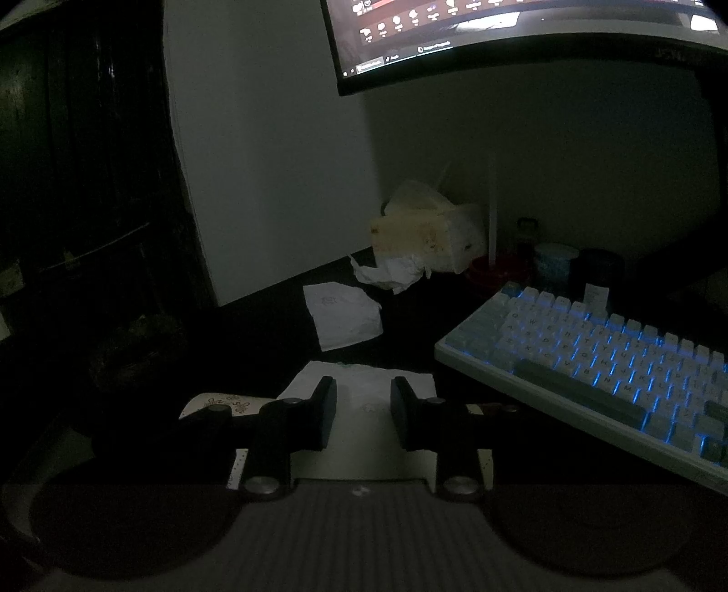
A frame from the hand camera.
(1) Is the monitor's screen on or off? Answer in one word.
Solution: On
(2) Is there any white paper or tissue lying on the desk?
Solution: Yes, there is
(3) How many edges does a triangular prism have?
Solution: Nine edges
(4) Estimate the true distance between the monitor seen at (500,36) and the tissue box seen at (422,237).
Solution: They're about 28.0 cm apart.
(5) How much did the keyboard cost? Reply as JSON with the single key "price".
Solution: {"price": "can't tell from the photo"}
